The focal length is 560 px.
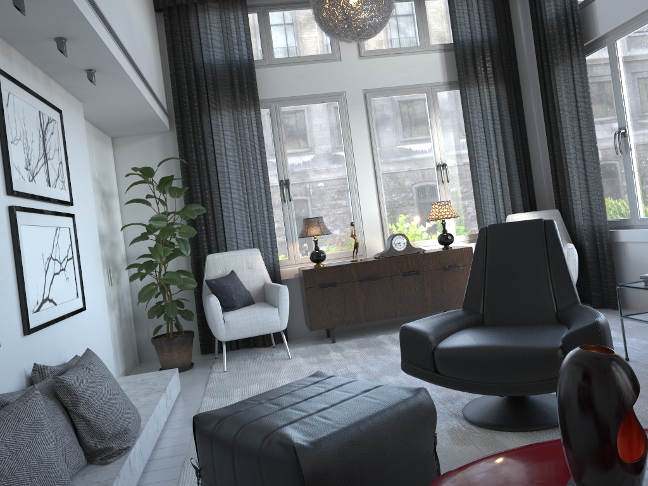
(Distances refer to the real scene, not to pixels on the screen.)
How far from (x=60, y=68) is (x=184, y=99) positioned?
70.5 inches

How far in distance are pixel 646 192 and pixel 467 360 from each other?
2.62m

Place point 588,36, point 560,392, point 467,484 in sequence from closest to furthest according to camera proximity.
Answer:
point 560,392, point 467,484, point 588,36

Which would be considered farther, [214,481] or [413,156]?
[413,156]

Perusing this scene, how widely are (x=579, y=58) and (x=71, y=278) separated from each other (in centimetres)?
390

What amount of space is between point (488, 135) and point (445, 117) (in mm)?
417

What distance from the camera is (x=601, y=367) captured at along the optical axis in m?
1.02

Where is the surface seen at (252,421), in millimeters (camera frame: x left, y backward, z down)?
(209, -1645, 590)

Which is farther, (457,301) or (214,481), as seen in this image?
(457,301)

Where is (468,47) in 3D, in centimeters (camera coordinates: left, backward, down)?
(-128, -496, -153)

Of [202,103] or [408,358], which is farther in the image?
[202,103]

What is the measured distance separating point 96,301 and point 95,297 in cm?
3

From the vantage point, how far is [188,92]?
4667 mm

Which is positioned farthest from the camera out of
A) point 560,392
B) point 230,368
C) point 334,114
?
point 334,114

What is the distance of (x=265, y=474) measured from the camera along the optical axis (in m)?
1.48

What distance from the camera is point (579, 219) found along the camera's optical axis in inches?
181

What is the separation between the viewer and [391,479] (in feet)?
5.21

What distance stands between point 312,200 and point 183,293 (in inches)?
53.3

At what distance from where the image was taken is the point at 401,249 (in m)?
4.56

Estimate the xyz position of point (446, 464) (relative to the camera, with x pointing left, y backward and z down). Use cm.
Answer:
(-44, -202, 88)

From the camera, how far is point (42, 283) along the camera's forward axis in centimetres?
245

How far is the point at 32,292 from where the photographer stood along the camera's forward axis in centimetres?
233

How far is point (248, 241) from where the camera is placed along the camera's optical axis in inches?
183
